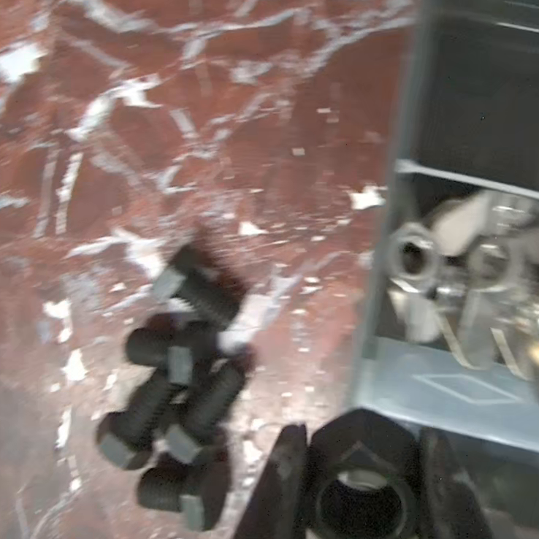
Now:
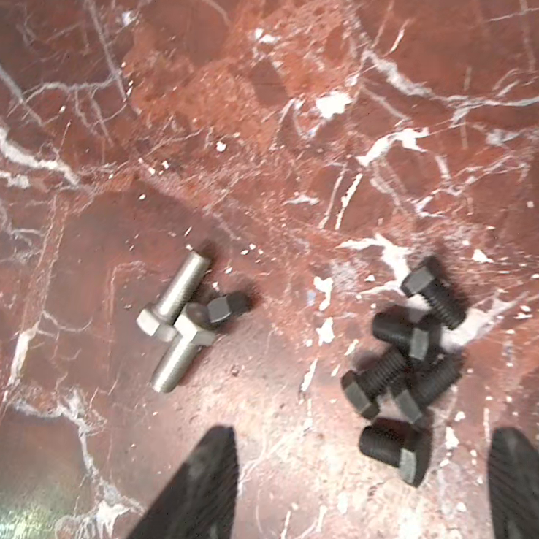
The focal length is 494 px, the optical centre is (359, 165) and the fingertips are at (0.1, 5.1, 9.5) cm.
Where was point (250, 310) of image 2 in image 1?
out of view
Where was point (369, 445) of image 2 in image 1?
[149, 495]
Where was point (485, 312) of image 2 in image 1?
[266, 296]
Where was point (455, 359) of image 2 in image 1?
[237, 363]
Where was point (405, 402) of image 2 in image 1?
[176, 439]
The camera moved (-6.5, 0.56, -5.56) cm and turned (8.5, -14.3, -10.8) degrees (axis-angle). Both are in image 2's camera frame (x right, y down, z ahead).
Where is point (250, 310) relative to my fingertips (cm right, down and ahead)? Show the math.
In image 1: out of view, so can't triangulate
Estimated depth ≈ 29.4 cm
Right of the camera ≈ -6.5 cm
Down from the camera ≈ 8.0 cm
From the fingertips = (right, down, depth) − fingertips = (-6.5, 8.0, 29.4) − (0.1, 5.1, 9.5) = (-6.6, 2.9, 19.9) cm
Between the fingers? no
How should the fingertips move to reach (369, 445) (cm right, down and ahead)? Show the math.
In image 1: (149, 495)
Lens distortion: small
Corrected for the turn = (149, 495) rotated by (-8.5, 14.3, 10.8) degrees = (204, 539)
Shift in x = 204 − 369 = -165 px
Pixels from centre = 204 − 359 = -155 px
Depth = (focal length × move right − pixels from centre × move ahead) / shift = (494 × (-6.5) − (-155) × (-5.56)) / (-165) = (-3211 − 861.8) / (-165) = -4072.8 / (-165) = 24.7 cm
Right of the camera ≈ 0.5 cm
Down from the camera ≈ 13.1 cm
From the fingertips = (right, down, depth) − fingertips = (0.5, 13.1, 24.7) − (0.1, 5.1, 9.5) = (0.4, 8.0, 15.2) cm
Between the fingers? no
